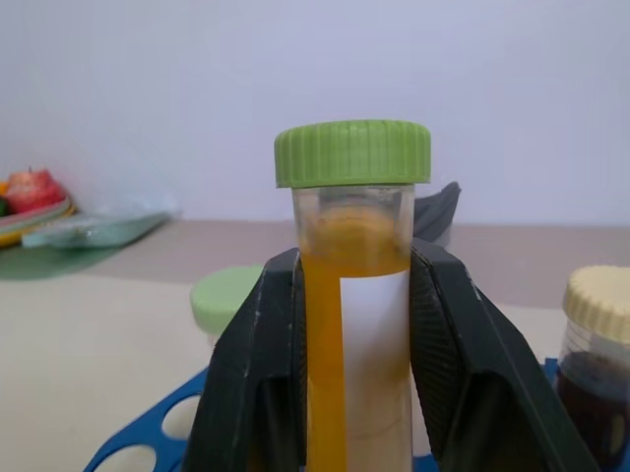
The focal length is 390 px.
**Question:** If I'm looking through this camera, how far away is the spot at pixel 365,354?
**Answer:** I'd estimate 8.0 cm.

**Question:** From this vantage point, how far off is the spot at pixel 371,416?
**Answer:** The camera is 8.3 cm from the spot at pixel 371,416.

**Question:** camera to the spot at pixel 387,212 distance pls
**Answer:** It's roughly 7.7 cm from the lens.

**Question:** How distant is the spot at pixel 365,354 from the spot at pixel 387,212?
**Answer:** Estimated: 3.0 cm.

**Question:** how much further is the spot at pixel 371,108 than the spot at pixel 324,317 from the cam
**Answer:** It's 39.0 cm farther away.

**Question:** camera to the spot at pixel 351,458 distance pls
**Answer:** Approximately 8.4 cm.

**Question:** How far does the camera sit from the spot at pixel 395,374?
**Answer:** I'd estimate 8.3 cm.

